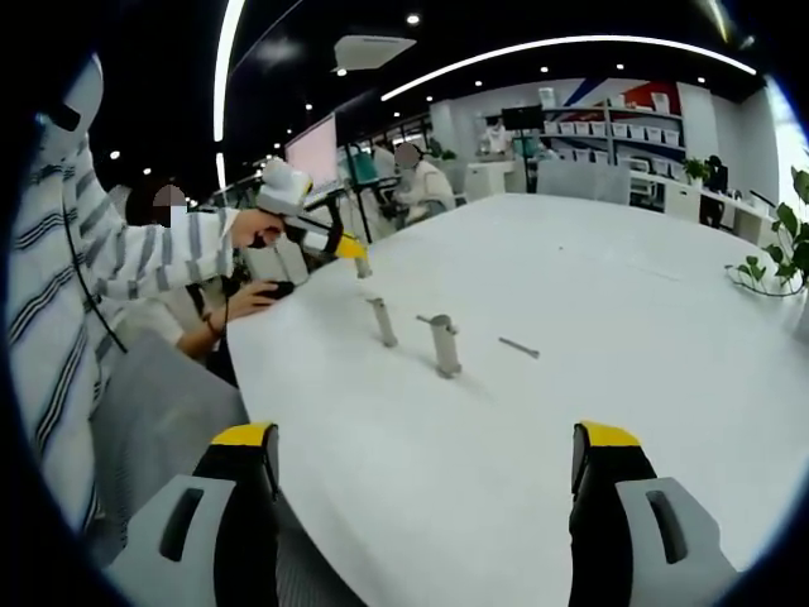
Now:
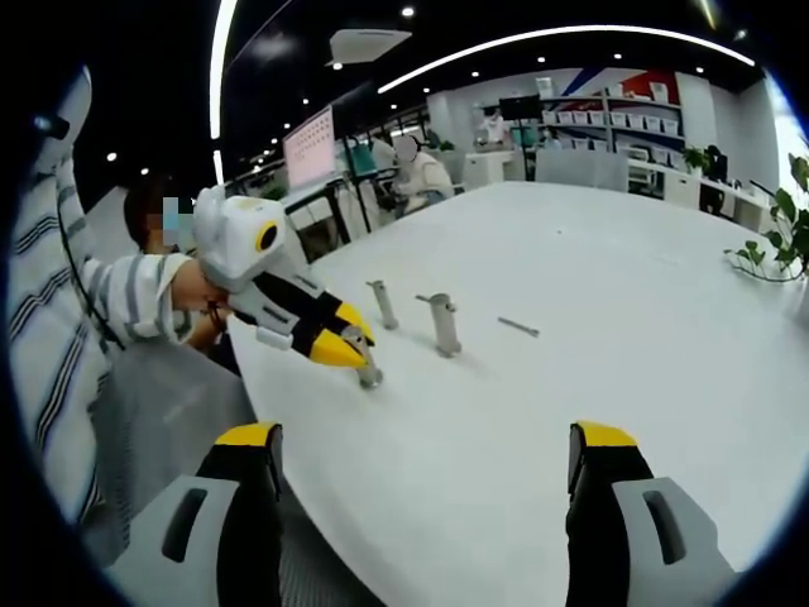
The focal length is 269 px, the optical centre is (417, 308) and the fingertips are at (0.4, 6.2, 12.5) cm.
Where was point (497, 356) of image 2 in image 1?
[497, 378]
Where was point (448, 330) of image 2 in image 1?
[448, 352]
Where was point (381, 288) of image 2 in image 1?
[380, 306]
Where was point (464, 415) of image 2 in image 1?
[463, 437]
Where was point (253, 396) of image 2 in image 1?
[248, 406]
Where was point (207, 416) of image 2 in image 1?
[205, 428]
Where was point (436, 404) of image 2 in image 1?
[436, 425]
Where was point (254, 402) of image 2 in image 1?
[250, 412]
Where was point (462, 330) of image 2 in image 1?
[462, 351]
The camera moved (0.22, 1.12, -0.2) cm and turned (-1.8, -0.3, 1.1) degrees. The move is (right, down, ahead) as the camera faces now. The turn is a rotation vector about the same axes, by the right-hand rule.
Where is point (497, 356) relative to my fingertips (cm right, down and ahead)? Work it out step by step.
Same point in image 1: (497, 378)
Lens distortion: too large to triangulate
Estimated depth ≈ 25.7 cm
Right of the camera ≈ 7.9 cm
Down from the camera ≈ 4.8 cm
Offset = (right, down, depth) − fingertips = (7.9, 4.8, 25.7) − (0.4, 6.2, 12.5) = (7.5, -1.4, 13.2) cm
Between the fingers? no
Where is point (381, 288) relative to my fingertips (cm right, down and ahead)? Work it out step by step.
Same point in image 1: (380, 306)
Lens distortion: small
With the camera's turn undone = (380, 306) rotated by (1.8, 0.3, -1.1) degrees = (381, 298)
Disparity in y = 298 − 288 = 10 px
Pixels from centre = 298 − 308 = -10 px
Depth = (focal length × move down − pixels from centre × move ahead) / disparity = (269 × 1.12 − (-10) × (-0.2)) / 10 = (301.28 − 2) / 10 = 299.28 / 10 = 29.9 cm
Right of the camera = (x − centre x) × depth / focal length = (381 − 417) × 29.9 / 269 = -4.0 cm
Down from the camera = (y − centre y) × depth / focal length = (288 − 308) × 29.9 / 269 = -2.2 cm
Offset = (right, down, depth) − fingertips = (-4.0, -2.2, 29.9) − (0.4, 6.2, 12.5) = (-4.4, -8.4, 17.4) cm
Between the fingers? no
